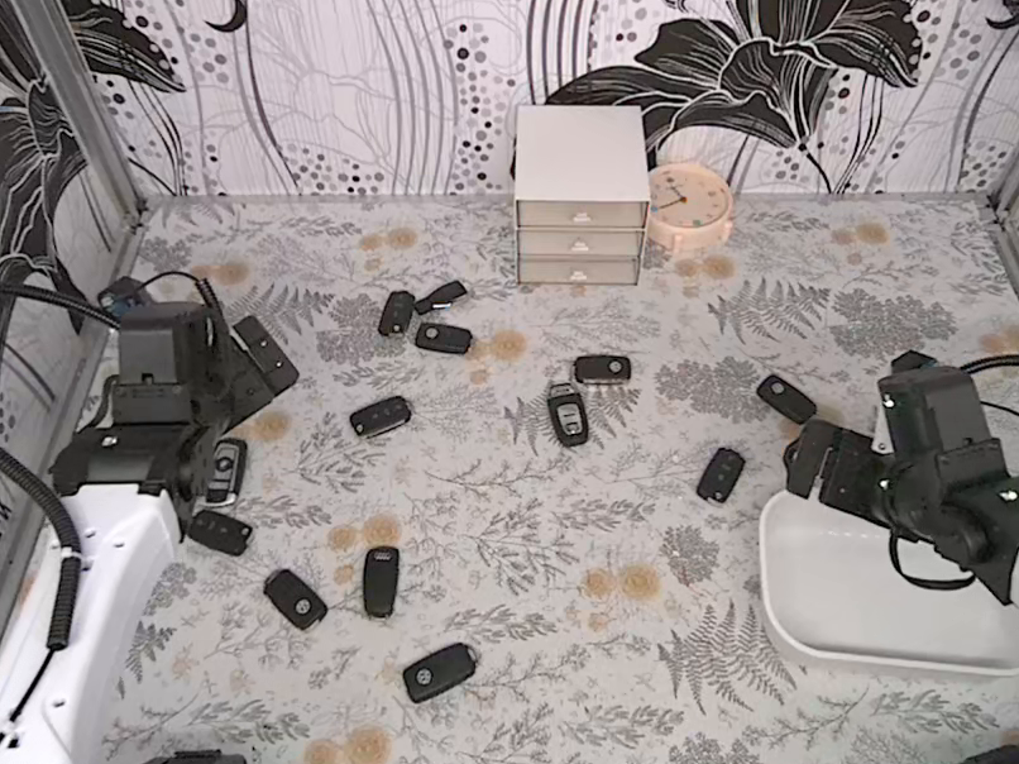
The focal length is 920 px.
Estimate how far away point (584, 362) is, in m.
1.07
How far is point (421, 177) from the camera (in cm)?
124.8
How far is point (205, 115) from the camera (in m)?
1.17
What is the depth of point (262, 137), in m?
1.20
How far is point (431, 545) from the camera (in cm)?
92.8
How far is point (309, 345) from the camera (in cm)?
108.6
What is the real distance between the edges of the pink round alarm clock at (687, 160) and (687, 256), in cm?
13.9
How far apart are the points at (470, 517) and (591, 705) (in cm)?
21.6
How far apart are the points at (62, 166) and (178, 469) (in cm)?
69.3
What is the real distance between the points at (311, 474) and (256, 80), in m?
0.49
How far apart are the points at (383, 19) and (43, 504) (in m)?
0.70
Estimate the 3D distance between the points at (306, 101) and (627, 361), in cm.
51.2
